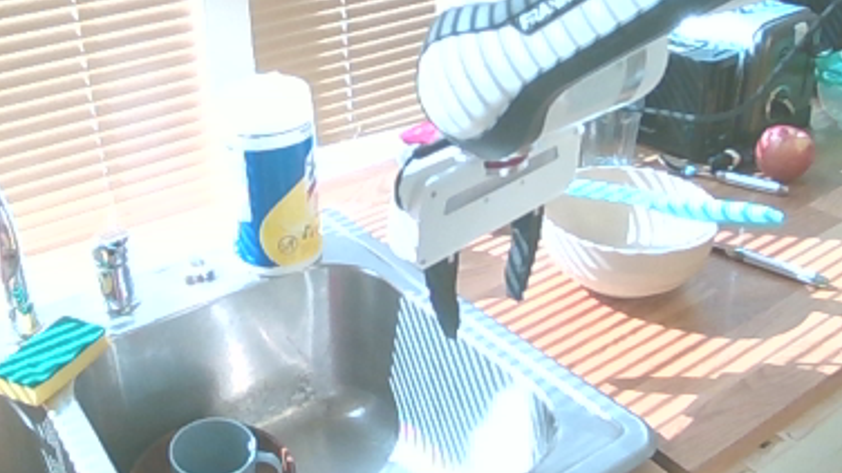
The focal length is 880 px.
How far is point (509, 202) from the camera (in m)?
0.727
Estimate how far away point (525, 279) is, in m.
0.791
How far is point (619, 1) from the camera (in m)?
0.446
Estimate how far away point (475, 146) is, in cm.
54.8
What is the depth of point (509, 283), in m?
0.805
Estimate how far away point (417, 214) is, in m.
0.661
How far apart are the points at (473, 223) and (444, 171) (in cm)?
6.5
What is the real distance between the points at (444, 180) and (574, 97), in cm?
14.7
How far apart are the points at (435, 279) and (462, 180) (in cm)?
10.1
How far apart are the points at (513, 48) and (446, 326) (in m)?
0.330
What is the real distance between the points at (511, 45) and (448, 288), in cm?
28.2
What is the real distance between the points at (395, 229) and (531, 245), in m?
0.166
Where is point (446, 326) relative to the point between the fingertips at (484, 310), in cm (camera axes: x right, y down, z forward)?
-3.9, 0.7, -3.1
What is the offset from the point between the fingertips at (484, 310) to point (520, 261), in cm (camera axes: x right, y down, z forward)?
3.2, -4.4, 0.2
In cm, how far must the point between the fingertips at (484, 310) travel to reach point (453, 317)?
5.8
